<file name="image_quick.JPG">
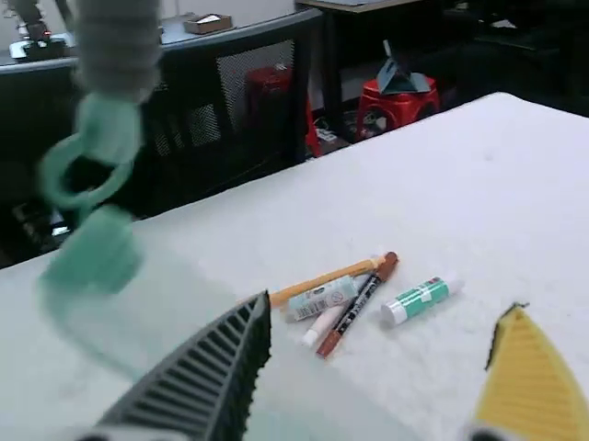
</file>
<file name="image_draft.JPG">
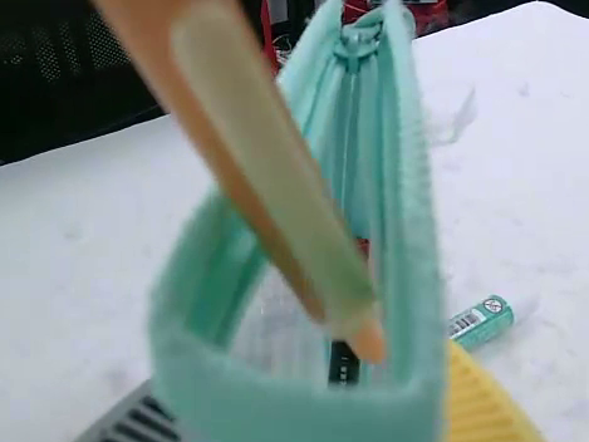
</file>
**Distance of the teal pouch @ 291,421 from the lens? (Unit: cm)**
7.2 cm

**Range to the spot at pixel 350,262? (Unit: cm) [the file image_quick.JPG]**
42.1 cm

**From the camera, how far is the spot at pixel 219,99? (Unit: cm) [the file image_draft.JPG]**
7.0 cm

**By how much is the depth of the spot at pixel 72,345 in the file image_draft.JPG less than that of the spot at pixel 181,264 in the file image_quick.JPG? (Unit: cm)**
12.7 cm

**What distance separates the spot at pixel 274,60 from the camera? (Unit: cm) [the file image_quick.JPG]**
60.4 cm

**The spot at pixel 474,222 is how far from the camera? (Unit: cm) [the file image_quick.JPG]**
45.3 cm

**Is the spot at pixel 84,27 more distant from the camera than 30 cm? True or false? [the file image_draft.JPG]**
True

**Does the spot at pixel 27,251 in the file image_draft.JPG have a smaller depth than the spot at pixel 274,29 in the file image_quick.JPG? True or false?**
True

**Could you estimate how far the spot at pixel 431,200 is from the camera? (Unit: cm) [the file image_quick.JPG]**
49.6 cm

